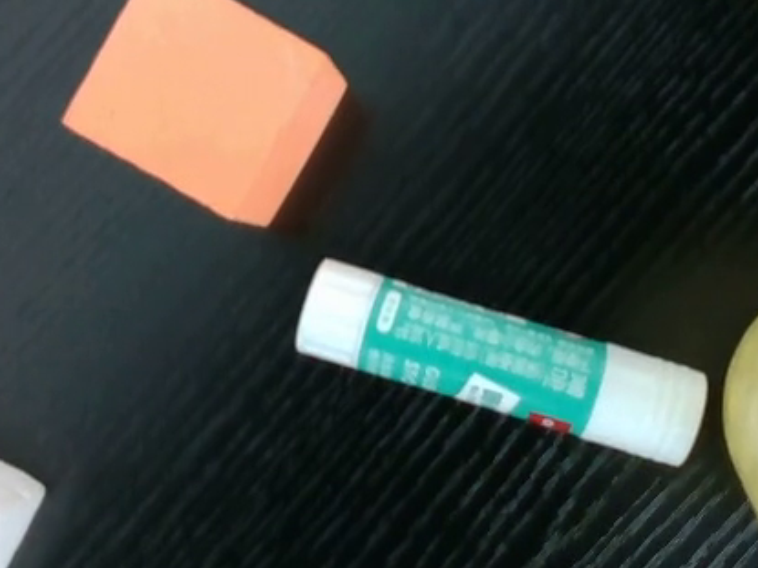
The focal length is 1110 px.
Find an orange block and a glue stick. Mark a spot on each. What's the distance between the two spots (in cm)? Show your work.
Orange block: at (201, 90), depth ≈ 21.6 cm
Glue stick: at (499, 362), depth ≈ 22.8 cm
Gap across the image ≈ 7.9 cm
Depth gap = 22.8 - 21.6 = 1.2 cm
Distance = sqrt(gap across the image^2 + depth gap^2) = sqrt(7.9^2 + 1.2^2) = 8.0 cm
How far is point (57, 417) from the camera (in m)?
0.253
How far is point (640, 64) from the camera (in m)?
0.253
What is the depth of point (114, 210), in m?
0.256
